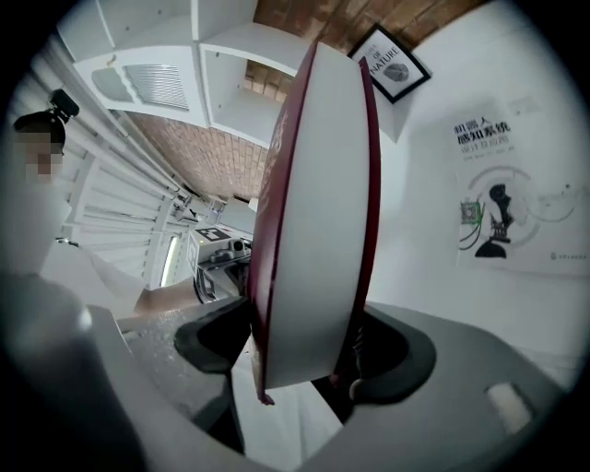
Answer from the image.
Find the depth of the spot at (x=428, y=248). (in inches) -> 6.6 in
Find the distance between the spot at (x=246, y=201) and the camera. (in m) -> 2.363 m
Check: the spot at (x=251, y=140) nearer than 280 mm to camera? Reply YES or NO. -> NO
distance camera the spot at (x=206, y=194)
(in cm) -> 282.1 cm
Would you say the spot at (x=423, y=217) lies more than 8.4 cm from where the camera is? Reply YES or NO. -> YES
